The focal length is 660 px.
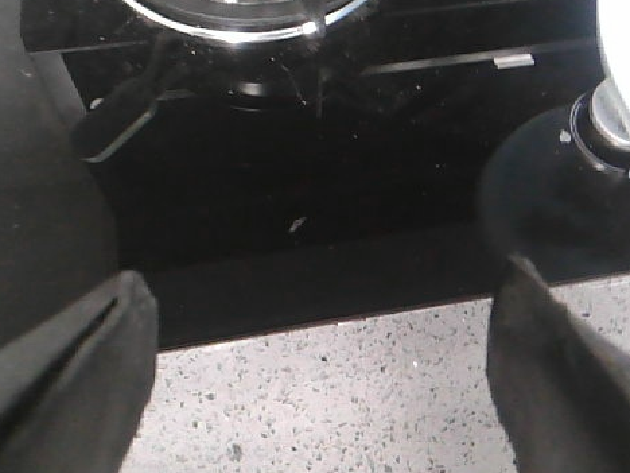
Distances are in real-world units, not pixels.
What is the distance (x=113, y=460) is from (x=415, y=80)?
270 millimetres

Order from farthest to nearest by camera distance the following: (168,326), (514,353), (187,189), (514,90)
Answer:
(514,90)
(187,189)
(168,326)
(514,353)

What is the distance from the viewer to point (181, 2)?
332 millimetres

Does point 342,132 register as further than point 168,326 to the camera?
Yes

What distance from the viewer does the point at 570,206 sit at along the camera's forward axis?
30.4 centimetres

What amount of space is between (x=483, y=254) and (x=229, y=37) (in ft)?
0.55

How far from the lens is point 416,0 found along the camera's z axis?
1.166ft

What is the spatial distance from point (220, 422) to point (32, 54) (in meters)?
0.21

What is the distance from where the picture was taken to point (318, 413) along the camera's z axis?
270 mm

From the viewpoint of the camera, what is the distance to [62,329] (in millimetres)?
90

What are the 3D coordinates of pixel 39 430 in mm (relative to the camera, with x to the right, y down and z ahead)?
(-31, 22, 79)

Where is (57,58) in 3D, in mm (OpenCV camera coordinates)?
(-131, -90, 335)

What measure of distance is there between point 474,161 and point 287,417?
0.14 metres

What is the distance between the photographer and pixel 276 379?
275mm

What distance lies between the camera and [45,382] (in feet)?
0.26

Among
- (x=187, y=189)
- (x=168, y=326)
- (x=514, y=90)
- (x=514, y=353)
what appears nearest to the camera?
(x=514, y=353)

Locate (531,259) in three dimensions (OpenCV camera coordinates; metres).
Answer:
(0.096, 0.010, 0.293)

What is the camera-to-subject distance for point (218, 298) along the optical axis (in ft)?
0.94

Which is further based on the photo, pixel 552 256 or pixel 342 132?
pixel 342 132

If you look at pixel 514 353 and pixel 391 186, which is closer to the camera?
pixel 514 353

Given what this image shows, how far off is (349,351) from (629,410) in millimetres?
208

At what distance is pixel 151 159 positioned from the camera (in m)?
0.31

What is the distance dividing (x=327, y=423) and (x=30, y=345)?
197mm
